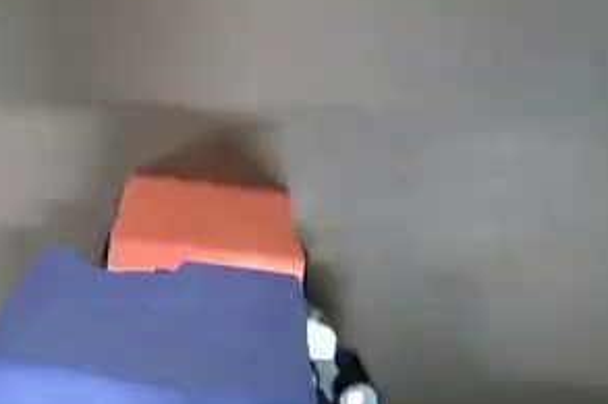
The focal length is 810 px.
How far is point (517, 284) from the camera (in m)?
0.301
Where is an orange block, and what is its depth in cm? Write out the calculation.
Position in the image: (175, 220)
Edge pixels: (116, 221), (294, 229)
Span in the image = sqrt((294 - 116)**2 + (229 - 221)**2) = 178 px
True span ~ 5.8 cm
Depth = focal length * true span / span in the image = 810 * 5.8 / 178 = 26.4 cm
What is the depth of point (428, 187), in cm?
29.1
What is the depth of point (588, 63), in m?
0.274
